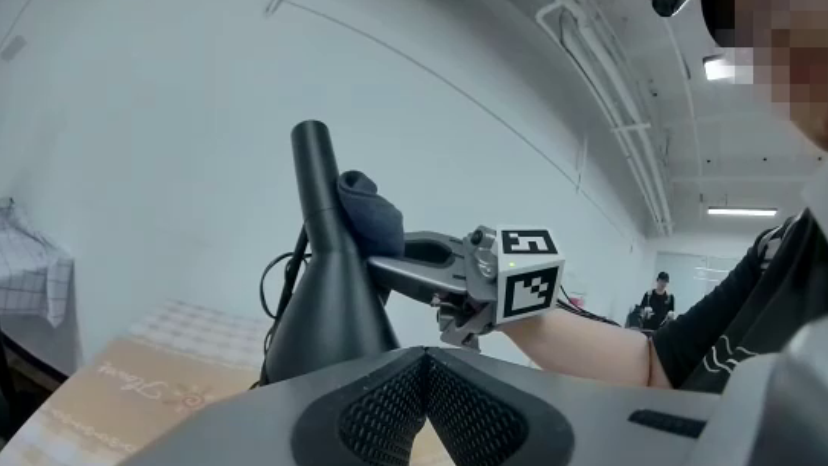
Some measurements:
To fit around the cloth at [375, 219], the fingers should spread 4.2 cm.
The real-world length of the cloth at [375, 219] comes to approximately 8.6 cm.
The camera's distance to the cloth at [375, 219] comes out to 20.3 cm.
